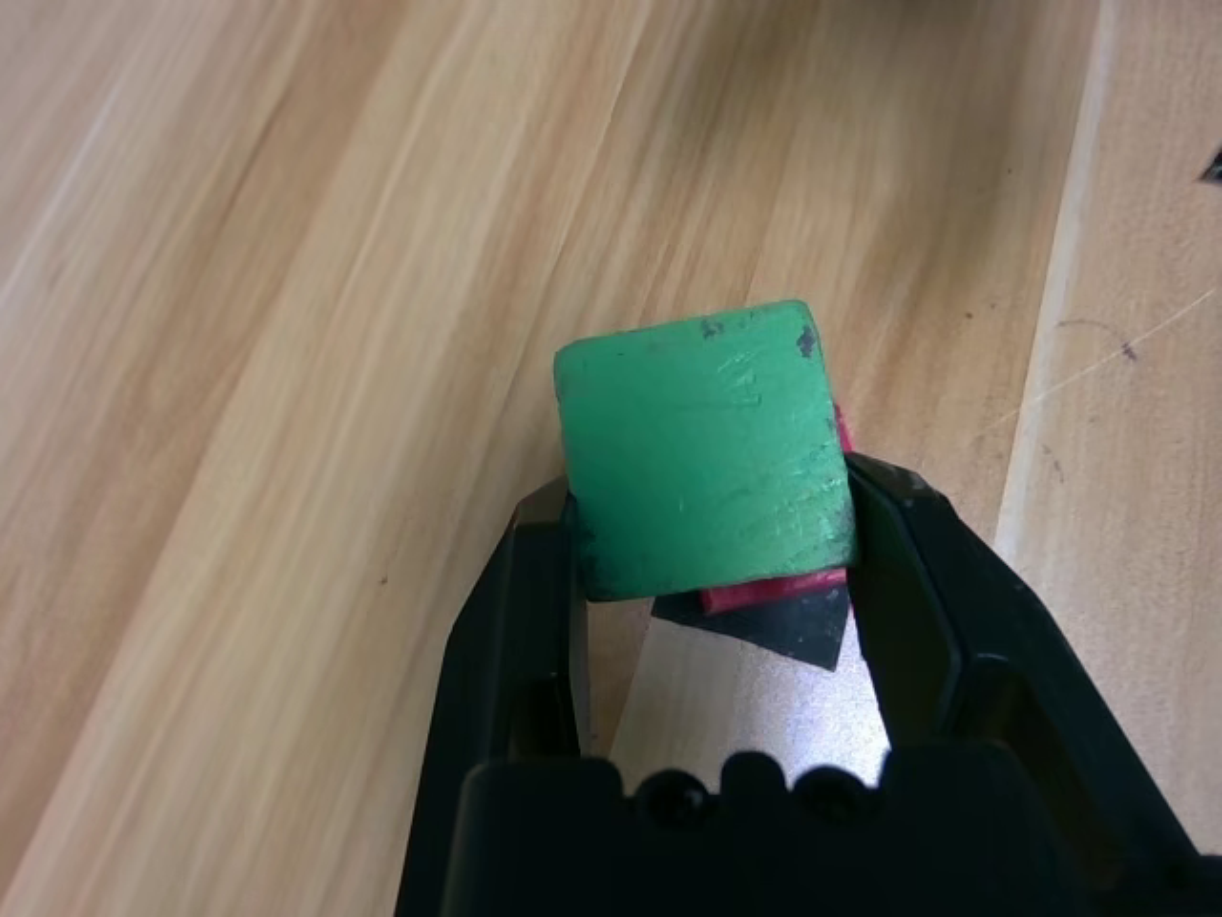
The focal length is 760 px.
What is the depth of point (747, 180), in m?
0.23
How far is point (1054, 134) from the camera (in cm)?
22.1
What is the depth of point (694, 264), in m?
0.22
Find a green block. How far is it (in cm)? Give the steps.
Position in the image: (705, 449)
Endpoints: (568, 476), (837, 430)
Apparent span = sqrt((837 - 568)**2 + (476 - 430)**2) = 273 px
Actual span ~ 4.2 cm
Depth = focal length * actual span / apparent span = 760 * 4.2 / 273 = 11.7 cm
